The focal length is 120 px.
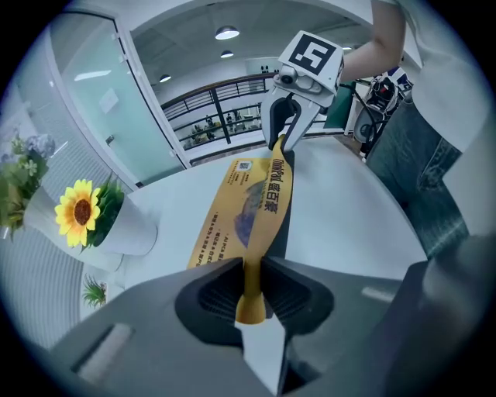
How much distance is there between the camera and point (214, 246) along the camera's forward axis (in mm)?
168

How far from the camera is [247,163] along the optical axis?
27.0 cm

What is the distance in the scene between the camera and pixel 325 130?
1.60 metres

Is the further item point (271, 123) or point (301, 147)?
point (301, 147)

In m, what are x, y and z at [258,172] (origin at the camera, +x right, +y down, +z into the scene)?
(0.019, -0.062, 0.246)

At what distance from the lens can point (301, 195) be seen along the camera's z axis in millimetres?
195

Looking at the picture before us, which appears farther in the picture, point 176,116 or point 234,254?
point 176,116

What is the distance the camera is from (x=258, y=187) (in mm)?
220

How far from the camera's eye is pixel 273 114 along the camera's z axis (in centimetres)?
17.5

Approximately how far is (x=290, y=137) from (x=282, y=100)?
70 mm

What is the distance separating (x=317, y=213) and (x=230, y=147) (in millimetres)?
1732

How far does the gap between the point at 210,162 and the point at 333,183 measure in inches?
11.78

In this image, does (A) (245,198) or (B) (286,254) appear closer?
(B) (286,254)

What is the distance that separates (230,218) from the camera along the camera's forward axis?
19.1 centimetres

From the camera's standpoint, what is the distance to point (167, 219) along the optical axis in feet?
0.70

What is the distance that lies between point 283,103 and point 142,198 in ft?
1.41

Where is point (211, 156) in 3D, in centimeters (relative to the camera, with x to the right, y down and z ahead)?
(-59.8, -68.3, 171.8)
